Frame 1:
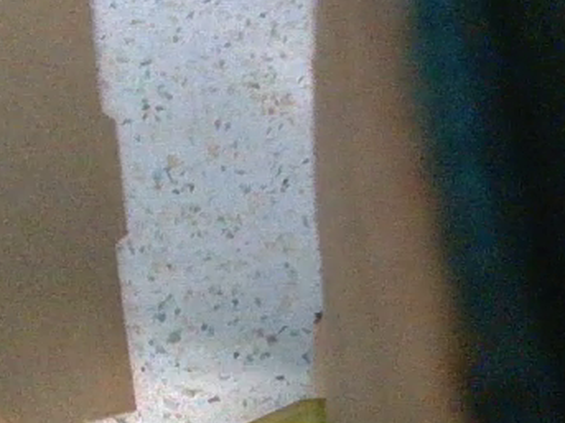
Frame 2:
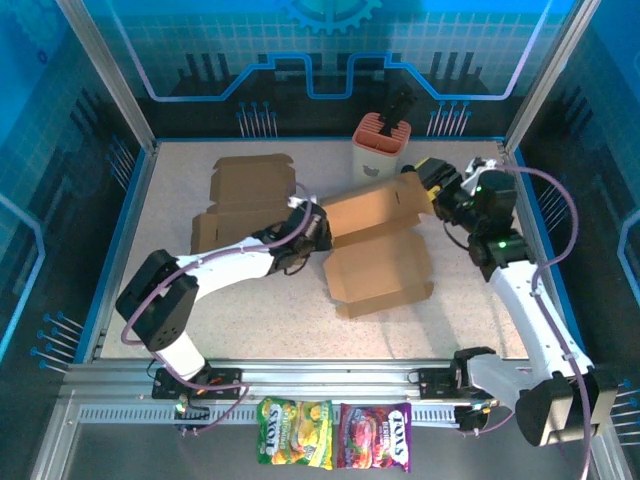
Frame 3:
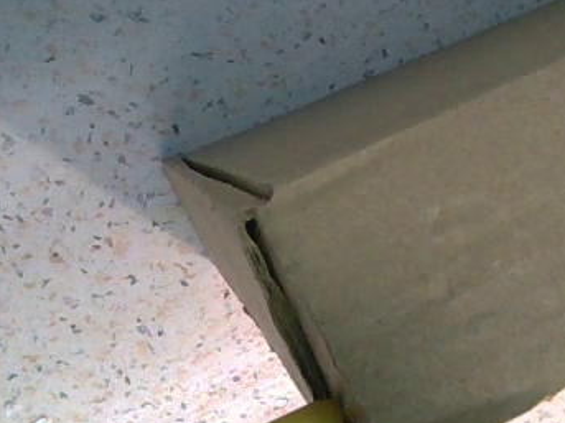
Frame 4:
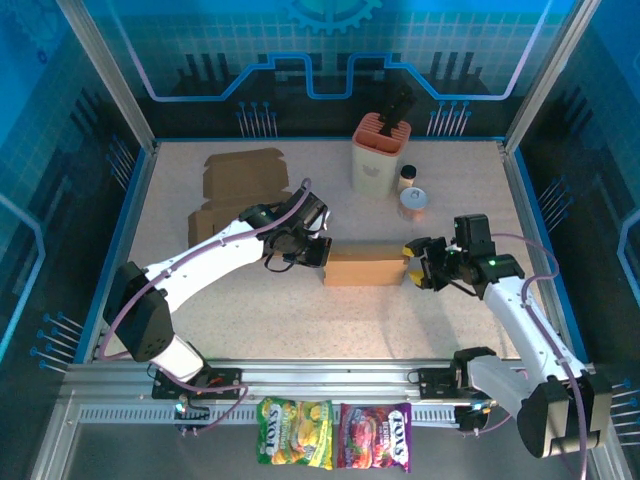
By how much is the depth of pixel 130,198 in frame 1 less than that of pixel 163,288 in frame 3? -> 1.2 inches
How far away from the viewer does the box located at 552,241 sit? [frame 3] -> 3.3 inches
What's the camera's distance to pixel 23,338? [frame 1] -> 6.6 inches
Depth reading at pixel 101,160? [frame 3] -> 8.4 inches
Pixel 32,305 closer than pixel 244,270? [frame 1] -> Yes
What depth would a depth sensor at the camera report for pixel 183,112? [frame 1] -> 8.1 inches
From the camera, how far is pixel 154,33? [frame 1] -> 8.2 inches
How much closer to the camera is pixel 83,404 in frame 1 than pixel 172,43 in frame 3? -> 1.7 inches
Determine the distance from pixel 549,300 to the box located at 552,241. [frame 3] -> 0.3 inches
